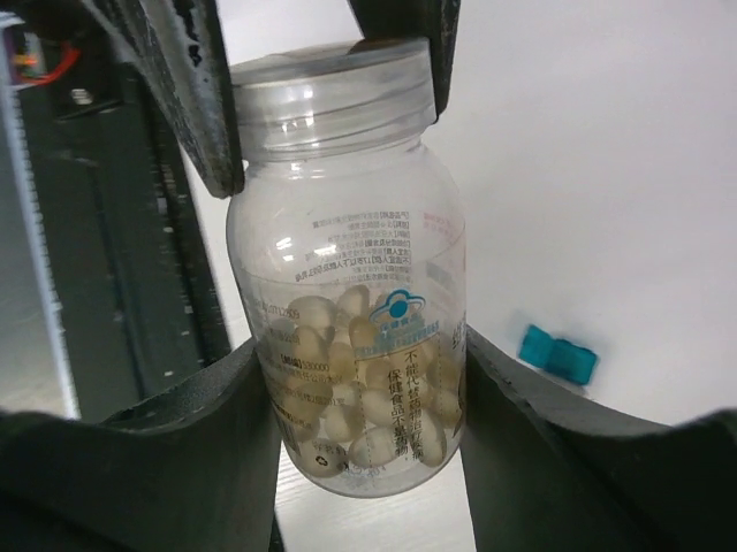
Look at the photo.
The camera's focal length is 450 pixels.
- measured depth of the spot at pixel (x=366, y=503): 0.377 meters
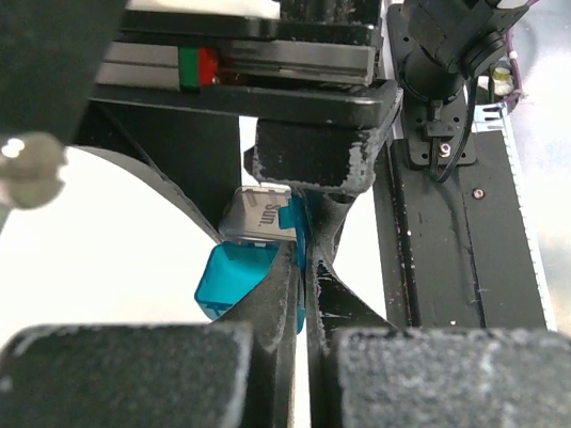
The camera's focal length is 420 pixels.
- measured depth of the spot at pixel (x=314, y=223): 0.143 meters
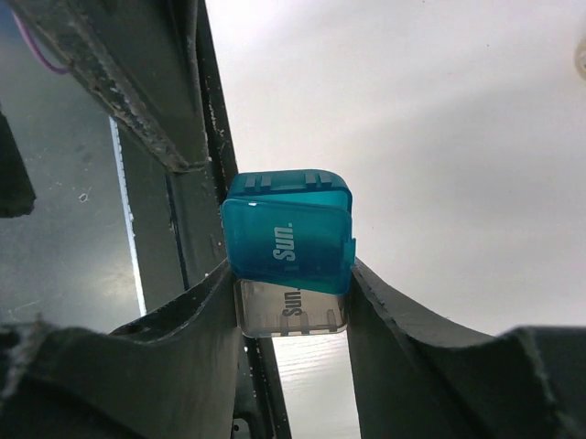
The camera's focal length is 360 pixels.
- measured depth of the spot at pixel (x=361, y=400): 0.110 meters
